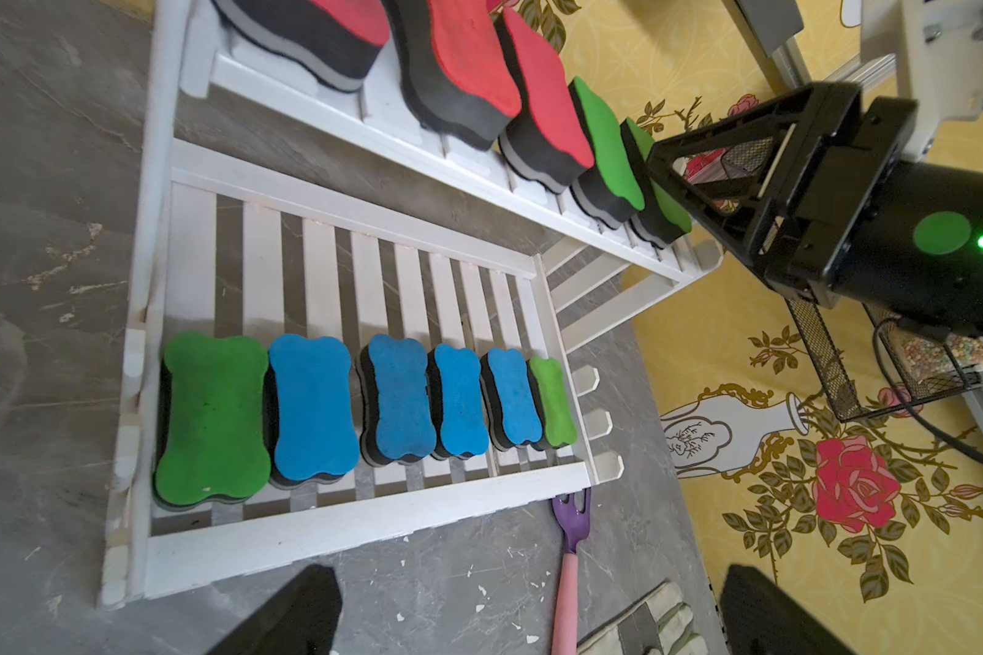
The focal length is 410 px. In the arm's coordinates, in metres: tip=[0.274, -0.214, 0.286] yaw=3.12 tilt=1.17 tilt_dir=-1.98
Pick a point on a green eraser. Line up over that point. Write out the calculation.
Green eraser: pixel (212, 463)
Where the gripper would land: (240, 614)
Error right in the image ~ -0.056 m
Error up in the image ~ 0.048 m
Image right, in the arm's axes = (cos(yaw), sin(yaw)) = (cos(3.12), sin(3.12)) = (-1.000, 0.022)
Image up, in the arm's axes = (-sin(yaw), cos(yaw)) = (-0.022, -1.000)
Move = error right * image right + error up * image up = -0.056 * (-1.000, 0.022) + 0.048 * (-0.022, -1.000) = (0.055, -0.049) m
New position = tip + move = (0.274, -0.214) + (0.055, -0.049) = (0.329, -0.263) m
Length of the move = sqrt(0.055**2 + (-0.049)**2) = 0.074 m
Lined up before moving (within 0.02 m)? 0.074 >= 0.02, so no
